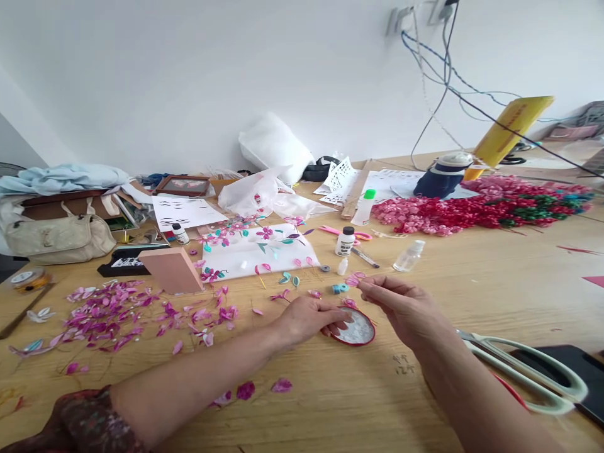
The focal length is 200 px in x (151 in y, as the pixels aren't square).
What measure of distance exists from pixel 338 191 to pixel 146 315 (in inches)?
32.39

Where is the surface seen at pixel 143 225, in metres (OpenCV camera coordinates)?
(-0.579, -0.006, 0.600)

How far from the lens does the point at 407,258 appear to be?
0.48m

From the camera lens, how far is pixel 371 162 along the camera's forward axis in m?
1.25

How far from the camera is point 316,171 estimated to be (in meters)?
1.00

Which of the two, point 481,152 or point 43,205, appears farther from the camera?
point 481,152

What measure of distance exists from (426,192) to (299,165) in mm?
509

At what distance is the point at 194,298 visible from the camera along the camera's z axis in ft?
1.18

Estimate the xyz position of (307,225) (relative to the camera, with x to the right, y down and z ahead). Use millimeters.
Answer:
(12, -4, 638)

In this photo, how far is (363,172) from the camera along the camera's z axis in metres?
1.10

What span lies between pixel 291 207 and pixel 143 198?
1.734 feet

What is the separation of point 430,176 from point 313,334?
0.71 metres

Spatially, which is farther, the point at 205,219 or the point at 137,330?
the point at 205,219

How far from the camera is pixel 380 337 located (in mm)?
351

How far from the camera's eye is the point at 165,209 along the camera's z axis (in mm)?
585

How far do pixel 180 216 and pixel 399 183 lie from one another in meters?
0.86

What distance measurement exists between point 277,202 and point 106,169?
0.58 m

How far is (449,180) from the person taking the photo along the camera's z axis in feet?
2.44

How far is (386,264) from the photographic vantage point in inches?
20.00

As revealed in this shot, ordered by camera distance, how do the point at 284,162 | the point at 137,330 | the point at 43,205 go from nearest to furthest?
1. the point at 137,330
2. the point at 43,205
3. the point at 284,162

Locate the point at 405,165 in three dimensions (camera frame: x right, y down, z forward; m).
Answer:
(0.487, -0.406, 1.191)

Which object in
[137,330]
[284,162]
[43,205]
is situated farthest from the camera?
[284,162]

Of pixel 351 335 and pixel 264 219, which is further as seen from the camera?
pixel 264 219
